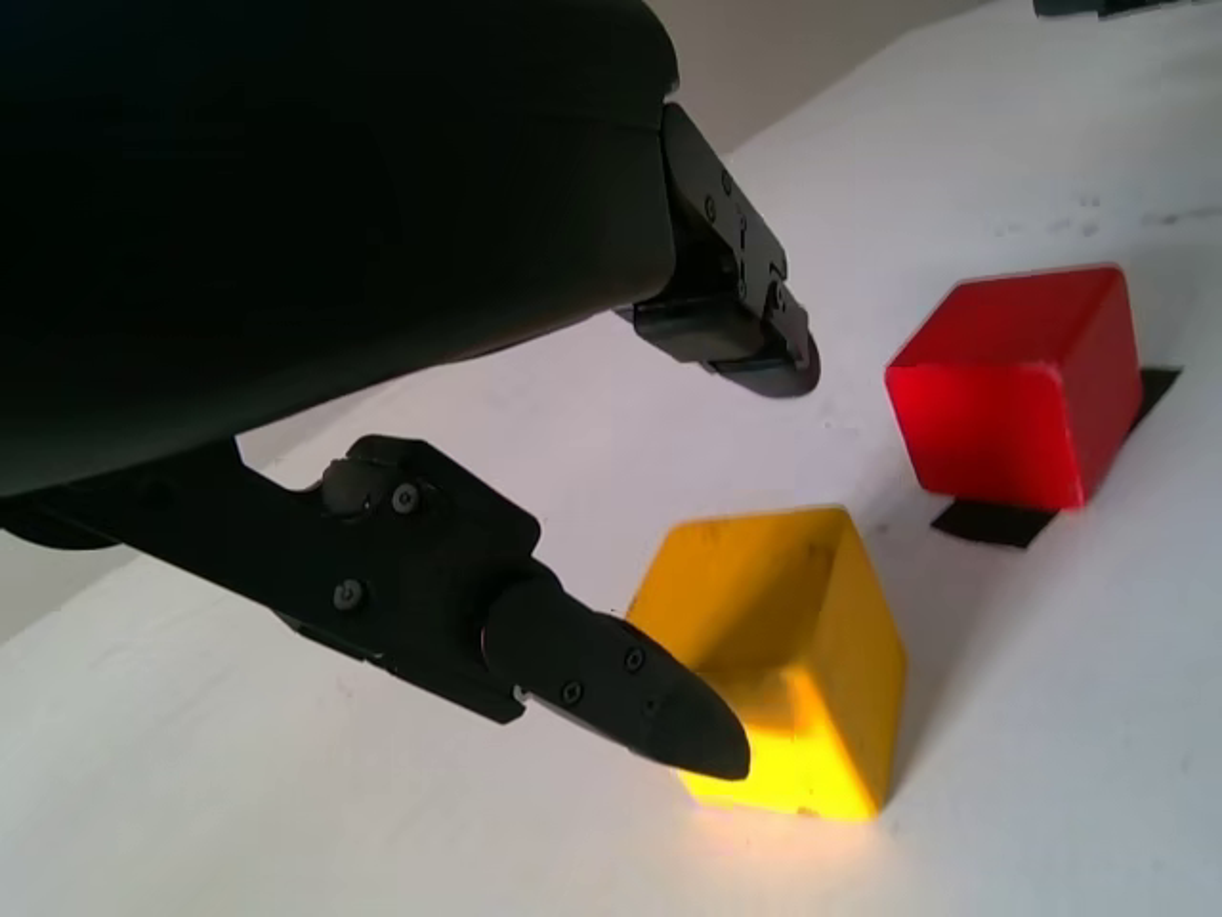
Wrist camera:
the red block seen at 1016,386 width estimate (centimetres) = 6
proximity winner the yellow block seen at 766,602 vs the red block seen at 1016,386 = yellow block
